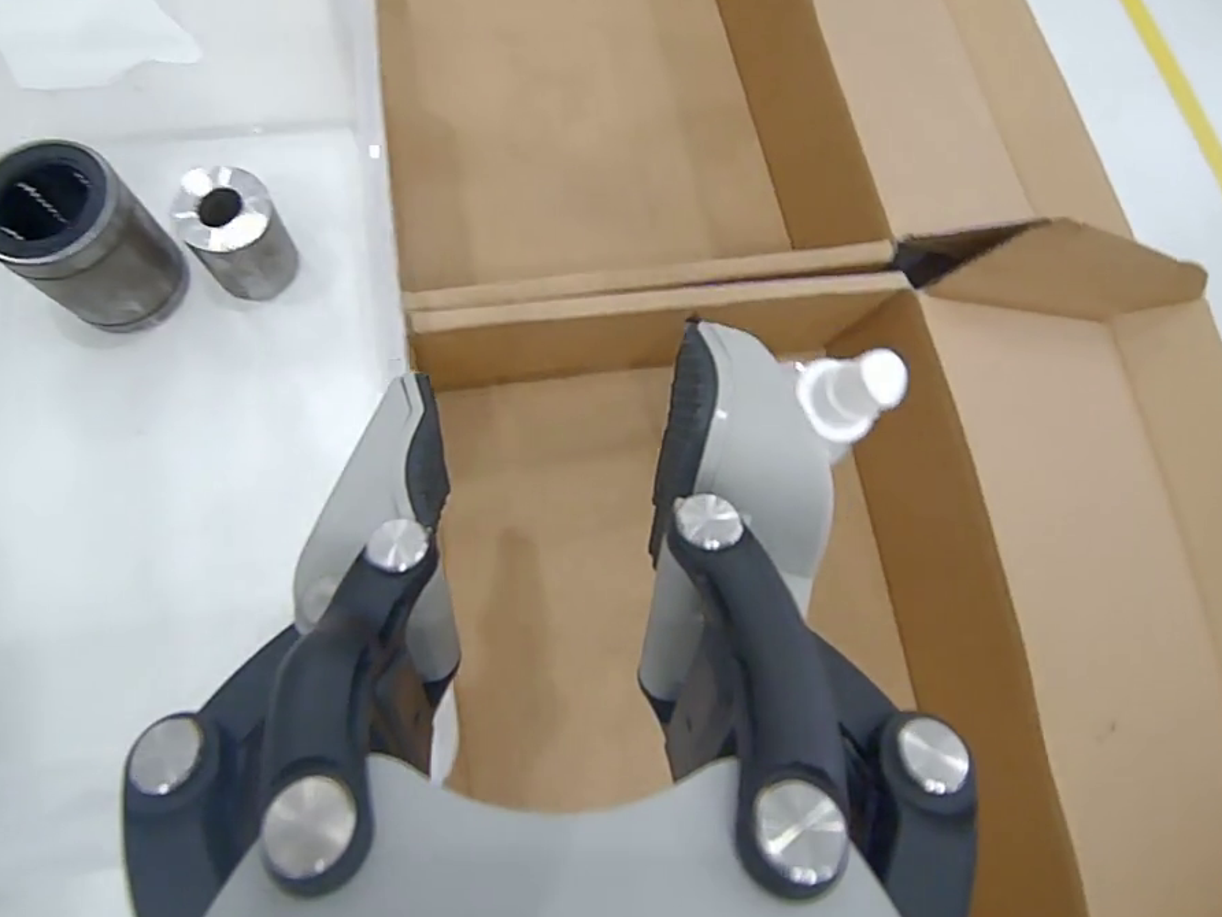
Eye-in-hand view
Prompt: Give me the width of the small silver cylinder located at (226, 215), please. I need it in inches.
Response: About 1.4 inches, judging by the image.

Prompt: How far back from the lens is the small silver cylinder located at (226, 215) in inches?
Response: Approximately 10.6 inches.

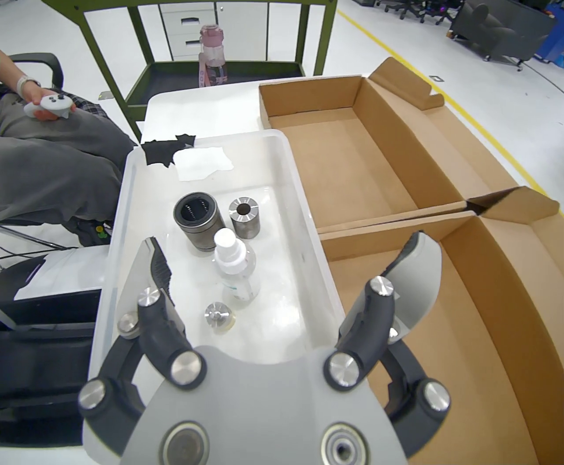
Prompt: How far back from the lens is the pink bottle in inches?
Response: Approximately 28.5 inches.

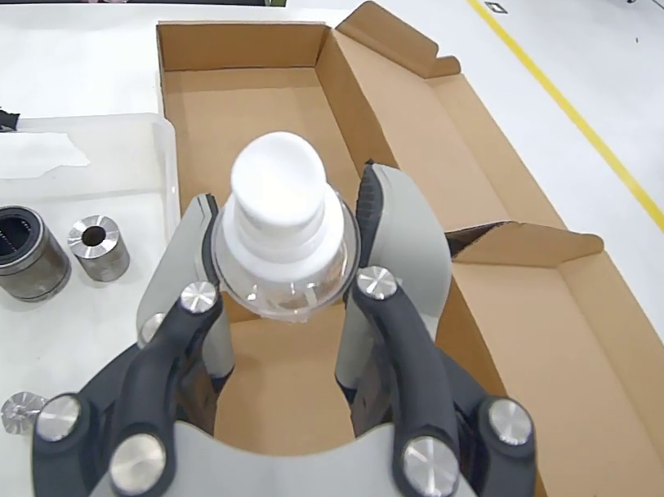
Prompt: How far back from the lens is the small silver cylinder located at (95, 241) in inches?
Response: Approximately 12.5 inches.

